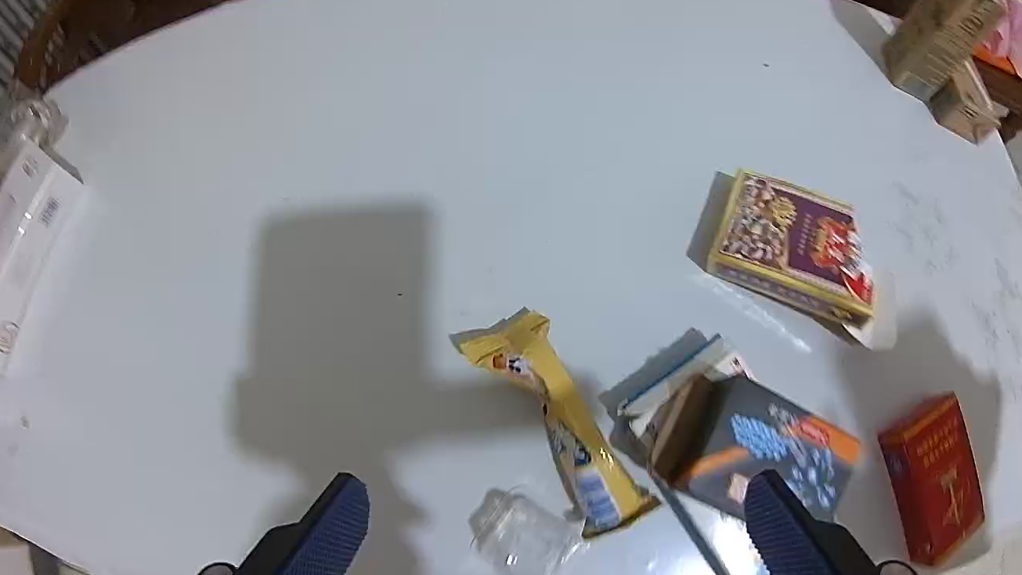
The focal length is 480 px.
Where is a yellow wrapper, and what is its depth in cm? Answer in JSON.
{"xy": [518, 349], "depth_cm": 19.5}
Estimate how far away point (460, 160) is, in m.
0.245
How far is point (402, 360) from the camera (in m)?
0.222
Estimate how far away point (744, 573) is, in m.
0.205
